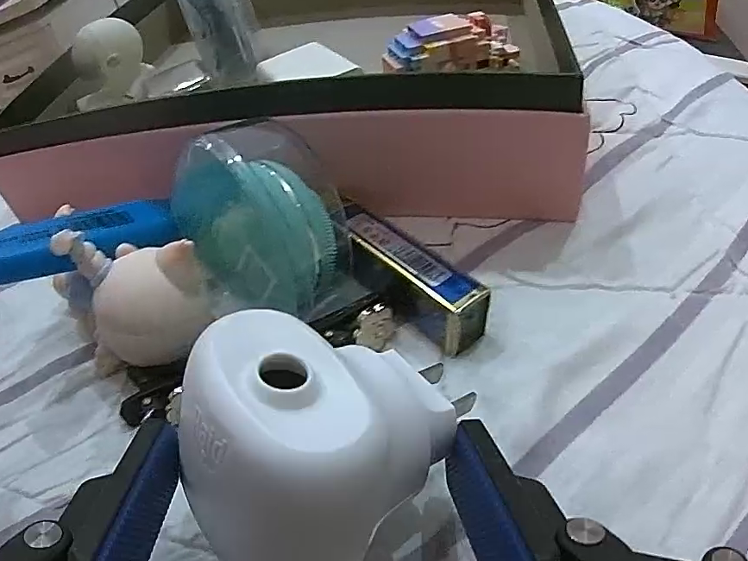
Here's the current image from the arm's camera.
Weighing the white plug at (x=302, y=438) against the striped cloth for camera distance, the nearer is the white plug.
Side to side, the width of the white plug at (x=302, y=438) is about 1.6 inches.
